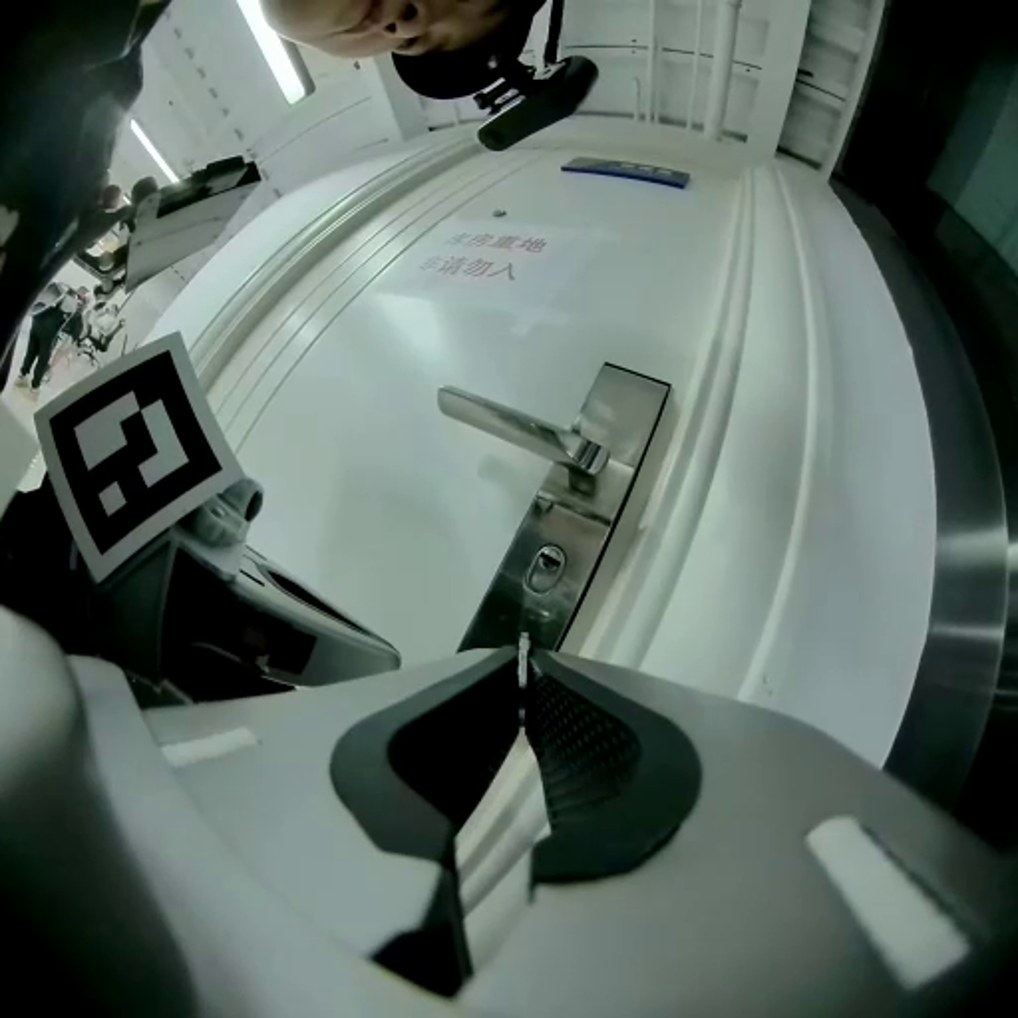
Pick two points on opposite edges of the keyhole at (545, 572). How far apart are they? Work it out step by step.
Physical span ~ 4.0 cm
Edge pixels: (537, 593), (556, 545)
Span in pixels = sqrt((556 - 537)**2 + (593 - 545)**2) = 52 px
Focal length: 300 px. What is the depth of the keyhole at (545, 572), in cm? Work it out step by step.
Distance = focal length * physical span / span in pixels = 300 * 4.0 / 52 = 23.1 cm
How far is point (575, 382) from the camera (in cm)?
28.7
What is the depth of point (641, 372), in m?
0.282
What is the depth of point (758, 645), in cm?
15.3
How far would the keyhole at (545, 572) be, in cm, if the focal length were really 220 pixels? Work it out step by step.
Distance = focal length * physical span / span in pixels = 220 * 4.0 / 52 = 16.9 cm
